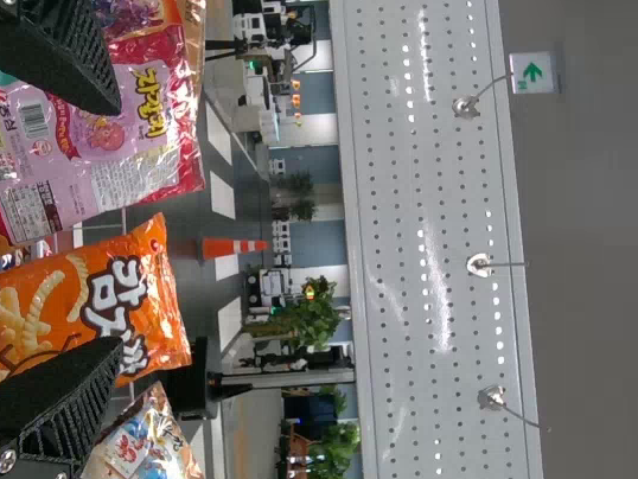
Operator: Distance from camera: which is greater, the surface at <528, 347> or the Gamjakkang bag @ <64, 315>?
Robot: The surface at <528, 347> is further.
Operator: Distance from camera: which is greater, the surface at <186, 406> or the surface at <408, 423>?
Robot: The surface at <186, 406> is further.
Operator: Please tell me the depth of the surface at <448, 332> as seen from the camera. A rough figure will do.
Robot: Around 50 centimeters.
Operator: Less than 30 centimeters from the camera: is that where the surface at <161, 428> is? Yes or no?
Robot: No.
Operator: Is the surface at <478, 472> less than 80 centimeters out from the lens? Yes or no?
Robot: Yes.
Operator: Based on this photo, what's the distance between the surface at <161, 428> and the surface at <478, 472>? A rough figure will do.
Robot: ~33 centimeters
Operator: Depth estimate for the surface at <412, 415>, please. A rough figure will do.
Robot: Maybe 50 centimeters.
